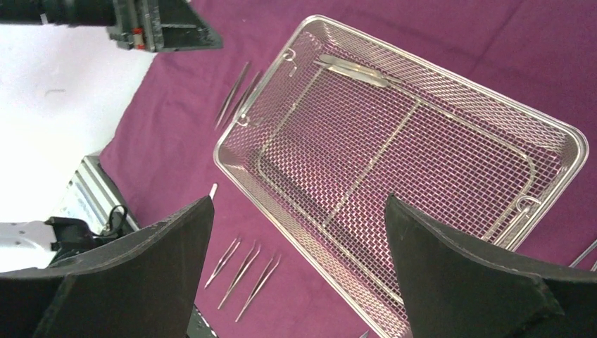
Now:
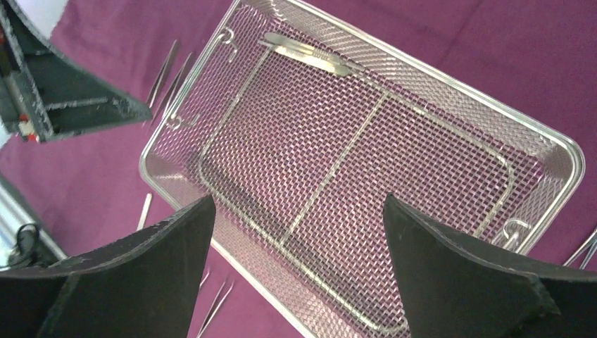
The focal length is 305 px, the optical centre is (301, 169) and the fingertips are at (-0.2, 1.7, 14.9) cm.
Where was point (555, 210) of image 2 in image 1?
[561, 187]
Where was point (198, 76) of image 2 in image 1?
[265, 86]
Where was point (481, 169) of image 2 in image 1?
[503, 163]
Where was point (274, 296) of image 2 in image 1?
[321, 266]
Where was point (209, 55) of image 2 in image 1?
[274, 70]
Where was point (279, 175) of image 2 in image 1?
[325, 168]
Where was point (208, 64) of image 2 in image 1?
[273, 77]
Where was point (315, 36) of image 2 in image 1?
[361, 56]
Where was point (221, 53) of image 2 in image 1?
[284, 69]
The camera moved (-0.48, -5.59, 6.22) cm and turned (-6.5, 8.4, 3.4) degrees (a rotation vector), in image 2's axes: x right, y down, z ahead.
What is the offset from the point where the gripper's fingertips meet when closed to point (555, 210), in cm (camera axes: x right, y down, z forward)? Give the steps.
Match in image 1: (561, 187)
Lens distortion: small
Corrected for the turn = (561, 187) rotated by (6.5, -8.4, -3.4) degrees = (492, 140)
Shift in y = 140 − 210 = -70 px
Pixels from centre = 140 − 169 = -29 px
Depth = (focal length × move down − pixels from centre × move ahead) / shift = (305 × (-5.59) − (-29) × 6.22) / (-70) = (-1704.95 − (-180.38)) / (-70) = -1524.57 / (-70) = 21.8 cm
Right of the camera ≈ 18.5 cm
Down from the camera ≈ 3.0 cm
Offset = (right, down, depth) − fingertips = (18.5, 3.0, 21.8) − (-0.2, 1.7, 14.9) = (18.7, 1.3, 6.9) cm
Between the fingers? no
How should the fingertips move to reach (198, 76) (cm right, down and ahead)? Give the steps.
Match in image 1: (265, 86)
Lens distortion: small
Corrected for the turn = (265, 86) rotated by (6.5, -8.4, -3.4) degrees = (210, 48)
Shift in y = 48 − 76 = -28 px
Pixels from centre = 48 − 169 = -121 px
Depth = (focal length × move down − pixels from centre × move ahead) / shift = (305 × (-5.59) − (-121) × 6.22) / (-28) = (-1704.95 − (-752.62)) / (-28) = -952.33 / (-28) = 34.0 cm
Right of the camera = (x − centre x) × depth / focal length = (198 − 301) × 34.0 / 305 = -11.5 cm
Down from the camera = (y − centre y) × depth / focal length = (76 − 169) × 34.0 / 305 = -10.4 cm
Offset = (right, down, depth) − fingertips = (-11.5, -10.4, 34.0) − (-0.2, 1.7, 14.9) = (-11.3, -12.1, 19.1) cm
Between the fingers? no
